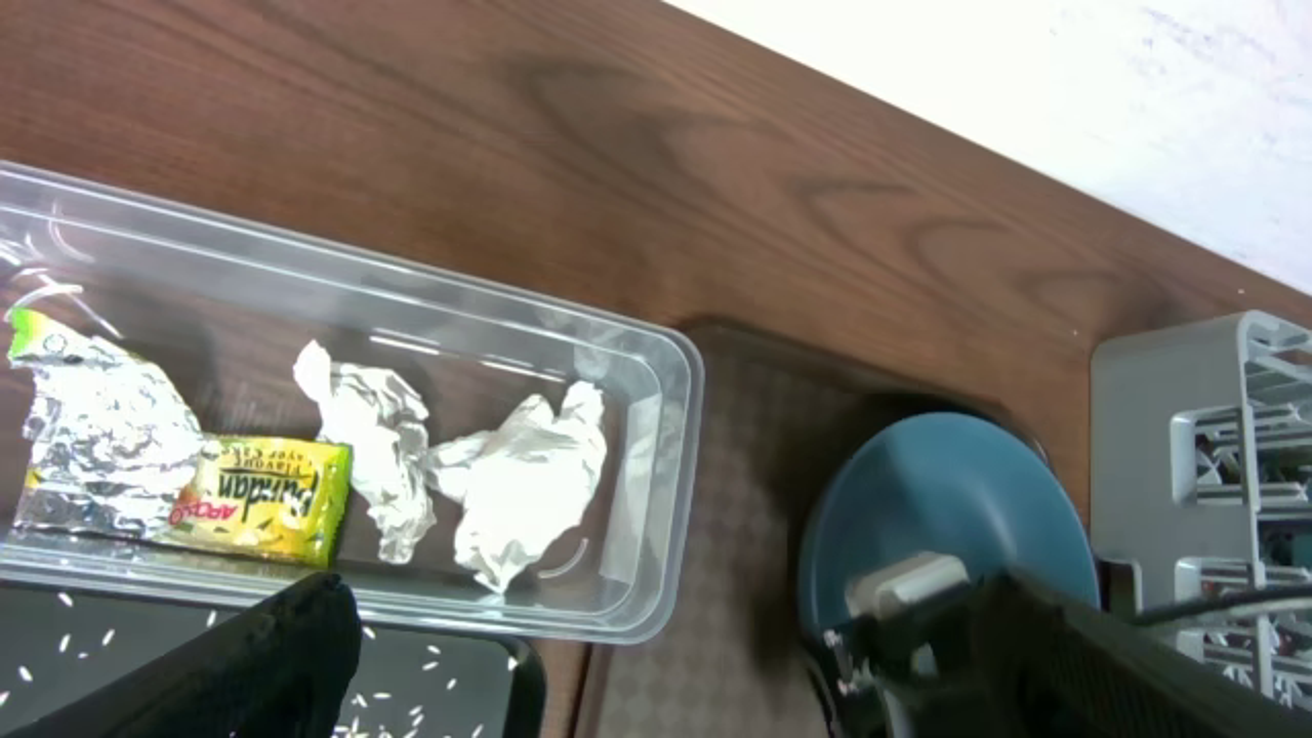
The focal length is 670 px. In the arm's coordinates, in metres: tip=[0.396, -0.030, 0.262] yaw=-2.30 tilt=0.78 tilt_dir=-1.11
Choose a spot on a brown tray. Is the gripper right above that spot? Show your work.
Brown tray: at (708, 679)
Spot straight below the gripper: (482, 559)
Error right in the picture ≈ 0.127 m
Error up in the picture ≈ -0.065 m
Picture right, in the arm's axes = (cos(yaw), sin(yaw)) = (cos(-2.30), sin(-2.30)) = (-0.666, -0.746)
Picture up, in the arm's axes = (-sin(yaw), cos(yaw)) = (0.746, -0.666)
Move = error right × picture right + error up × picture up = 0.127 × (-0.666, -0.746) + (-0.065) × (0.746, -0.666) = (-0.133, -0.051) m
New position = tip + move = (0.396, -0.030) + (-0.133, -0.051) = (0.263, -0.081) m
Length of the move = √((-0.133)² + (-0.051)²) = 0.142 m
Lined up (within 0.02 m)? 0.142 ≥ 0.02, so no
